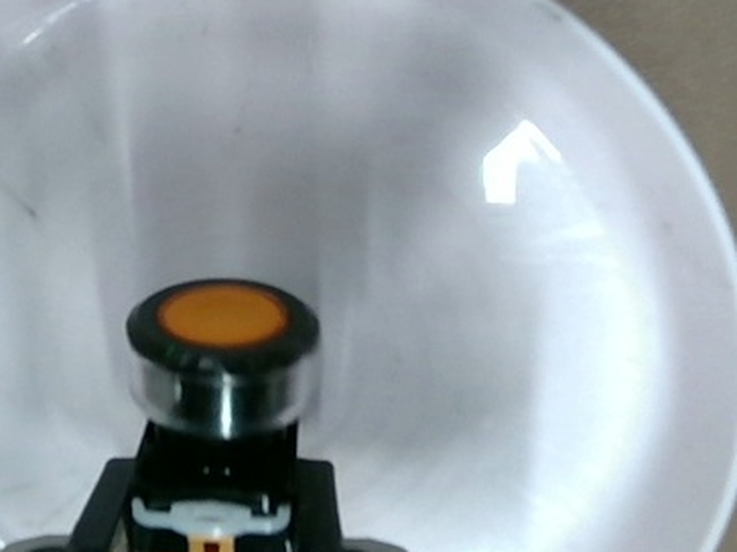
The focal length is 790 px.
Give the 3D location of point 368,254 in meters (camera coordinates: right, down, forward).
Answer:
(0.000, -0.004, 0.155)

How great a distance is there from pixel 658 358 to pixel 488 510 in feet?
0.155

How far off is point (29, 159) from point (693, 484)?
0.145 metres

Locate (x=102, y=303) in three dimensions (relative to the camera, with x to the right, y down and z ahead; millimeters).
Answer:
(-55, 6, 159)

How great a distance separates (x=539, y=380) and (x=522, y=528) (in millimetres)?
34

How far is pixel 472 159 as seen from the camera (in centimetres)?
14.8

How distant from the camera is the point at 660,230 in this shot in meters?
0.150

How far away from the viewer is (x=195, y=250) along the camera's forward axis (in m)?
0.155

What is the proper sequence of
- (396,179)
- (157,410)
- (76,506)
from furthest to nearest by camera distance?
(76,506), (396,179), (157,410)

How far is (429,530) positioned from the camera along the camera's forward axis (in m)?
0.174

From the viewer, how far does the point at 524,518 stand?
173 millimetres

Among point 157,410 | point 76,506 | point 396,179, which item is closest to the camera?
point 157,410

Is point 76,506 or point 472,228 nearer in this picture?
point 472,228

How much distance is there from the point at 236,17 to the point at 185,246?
4.6 centimetres

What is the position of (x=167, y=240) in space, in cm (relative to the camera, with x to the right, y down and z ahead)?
(-4.0, -0.7, 15.5)

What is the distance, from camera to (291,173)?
0.150 m

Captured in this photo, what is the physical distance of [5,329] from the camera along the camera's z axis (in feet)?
0.529

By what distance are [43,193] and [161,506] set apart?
66 mm

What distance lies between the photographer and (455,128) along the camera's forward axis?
14.6cm

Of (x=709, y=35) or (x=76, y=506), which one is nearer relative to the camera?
(x=709, y=35)

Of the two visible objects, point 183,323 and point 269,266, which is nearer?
point 183,323

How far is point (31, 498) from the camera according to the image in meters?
0.174
